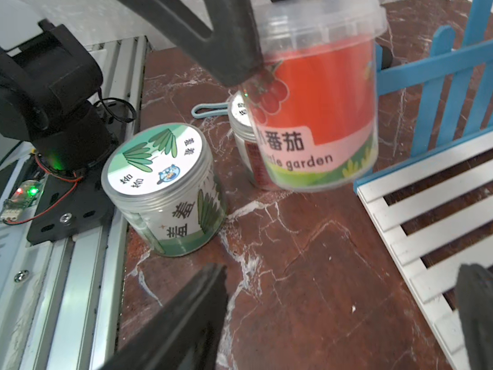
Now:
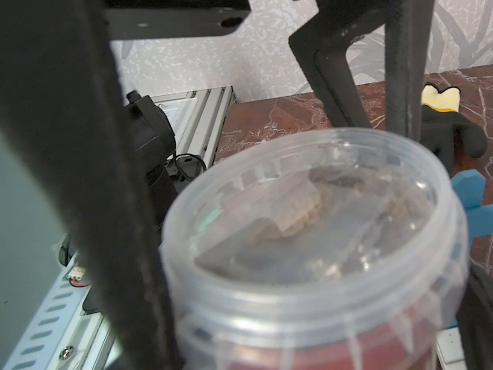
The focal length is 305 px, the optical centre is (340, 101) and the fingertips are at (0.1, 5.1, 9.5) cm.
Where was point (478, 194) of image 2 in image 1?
[381, 58]
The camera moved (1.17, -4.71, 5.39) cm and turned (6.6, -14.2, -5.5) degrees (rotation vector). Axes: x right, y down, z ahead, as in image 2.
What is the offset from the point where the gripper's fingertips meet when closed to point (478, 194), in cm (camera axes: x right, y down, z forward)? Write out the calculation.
Match in image 1: (381, 58)
Lens distortion: small, but non-square pixels can throw off triangulation
Depth by eye ≈ 17.6 cm
Right of the camera ≈ 8.0 cm
Down from the camera ≈ 5.0 cm
From the fingertips = (right, down, depth) - fingertips = (8.0, 5.0, 17.6) - (0.1, 5.1, 9.5) = (7.9, -0.1, 8.1) cm
Would closing now pinch that exact spot? no
